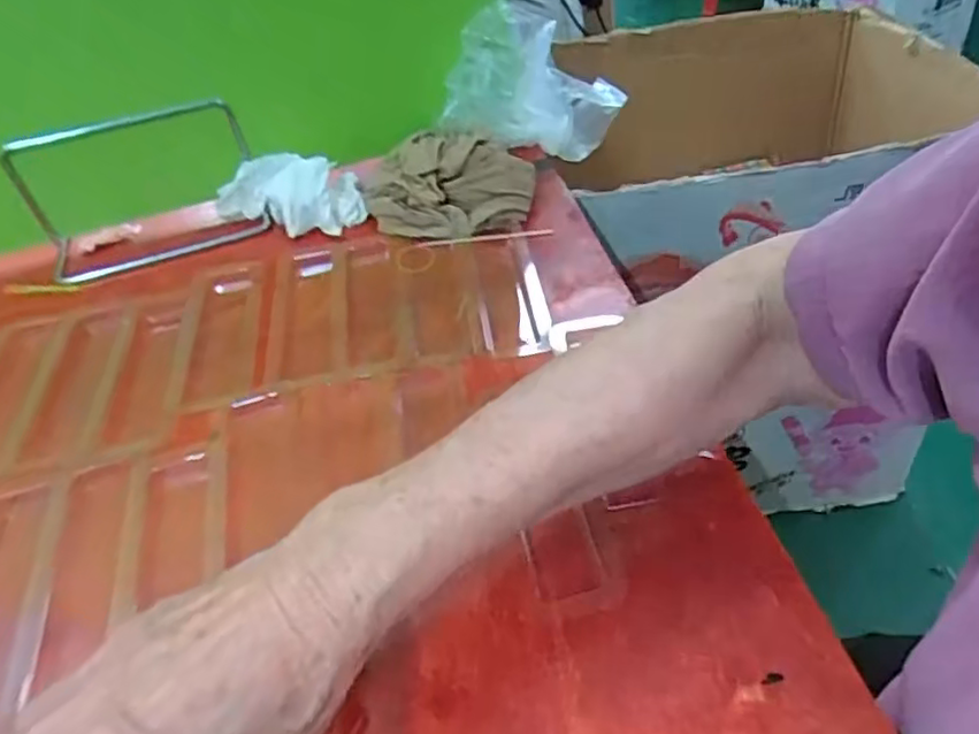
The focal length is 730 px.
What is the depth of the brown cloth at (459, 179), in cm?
53.7
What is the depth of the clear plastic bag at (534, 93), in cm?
59.3
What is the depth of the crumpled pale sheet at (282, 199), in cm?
53.5
